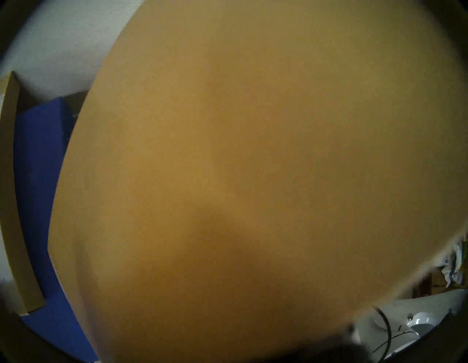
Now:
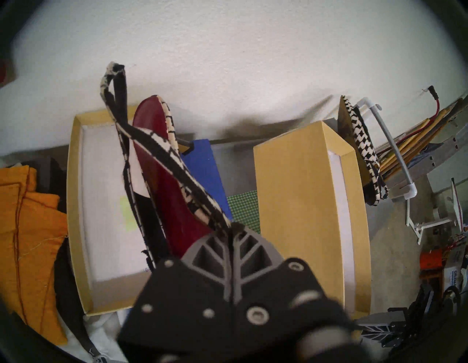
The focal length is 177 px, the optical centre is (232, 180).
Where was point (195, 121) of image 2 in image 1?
[71, 76]
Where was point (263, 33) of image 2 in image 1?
out of view
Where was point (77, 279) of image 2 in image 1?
out of view
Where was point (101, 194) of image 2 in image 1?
out of view
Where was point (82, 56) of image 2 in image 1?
out of view
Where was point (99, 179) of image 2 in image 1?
out of view
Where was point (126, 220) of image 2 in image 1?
out of view
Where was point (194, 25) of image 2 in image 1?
out of view
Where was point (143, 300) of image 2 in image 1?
on the gripper
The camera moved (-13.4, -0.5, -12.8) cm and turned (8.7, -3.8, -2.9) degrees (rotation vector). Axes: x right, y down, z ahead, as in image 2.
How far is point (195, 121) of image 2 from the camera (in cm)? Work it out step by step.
Same point in image 1: (71, 76)
Lens distortion: too large to triangulate
Estimated depth ≈ 36.7 cm
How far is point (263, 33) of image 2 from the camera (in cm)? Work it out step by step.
Same point in image 1: out of view, so can't triangulate
Estimated depth ≈ 22.4 cm
